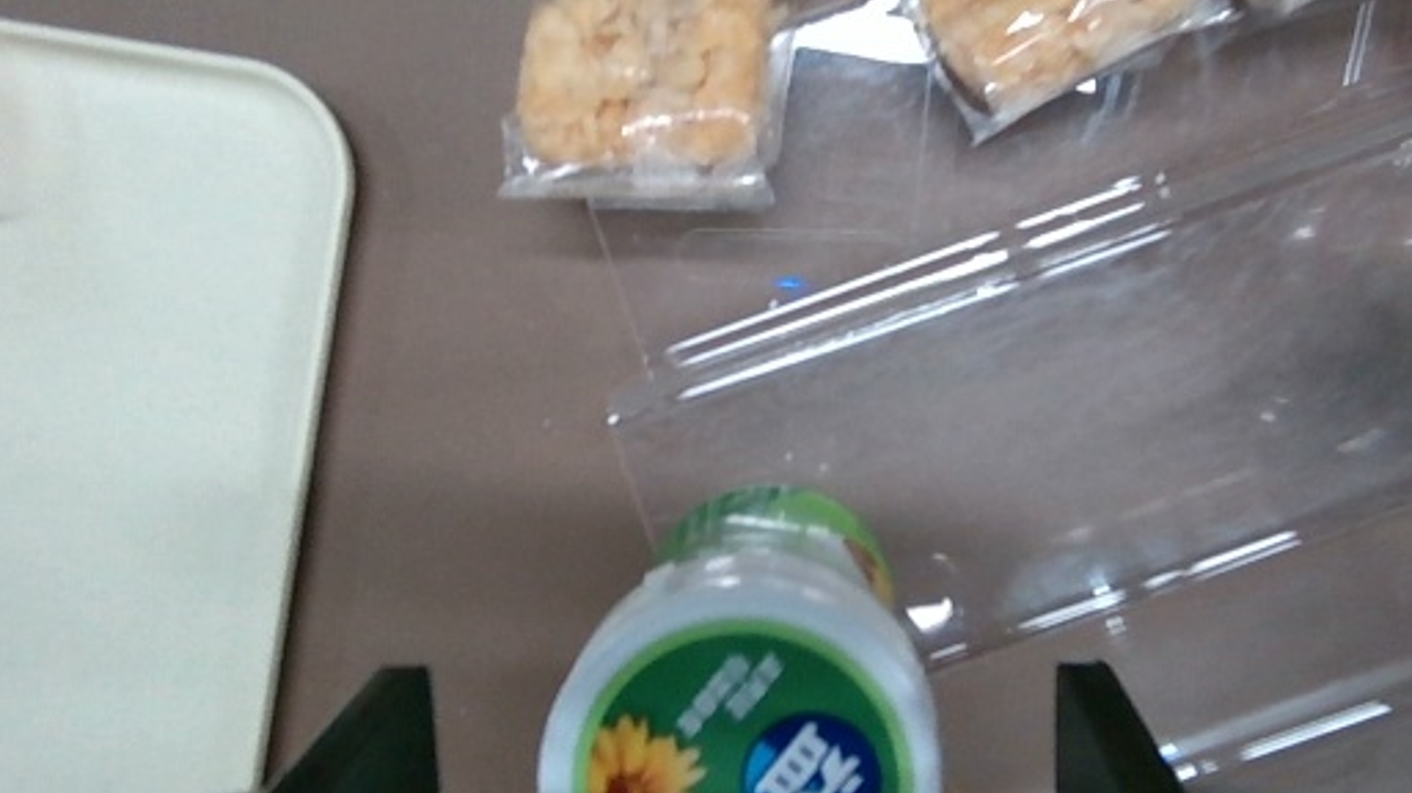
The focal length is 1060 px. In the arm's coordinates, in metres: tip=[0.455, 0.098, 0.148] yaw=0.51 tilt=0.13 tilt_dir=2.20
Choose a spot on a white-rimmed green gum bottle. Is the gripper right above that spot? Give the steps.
White-rimmed green gum bottle: at (750, 764)
Spot straight below the gripper: (755, 674)
Offset right in the picture ≈ 0.001 m
Offset up in the picture ≈ -0.007 m
Picture right, in the arm's axes = (cos(yaw), sin(yaw)) = (cos(0.51), sin(0.51)) = (0.873, 0.488)
Picture up, in the arm's axes = (-sin(yaw), cos(yaw)) = (-0.488, 0.873)
Move = offset right · picture right + offset up · picture up = 0.001 · (0.873, 0.488) + (-0.007) · (-0.488, 0.873) = (0.004, -0.006) m
Target = tip + move = (0.455, 0.098) + (0.004, -0.006) = (0.459, 0.092) m
Length of the move = √(0.004² + (-0.006)²) = 0.007 m
Lined up (within 0.02 m)? 0.007 < 0.02, so yes
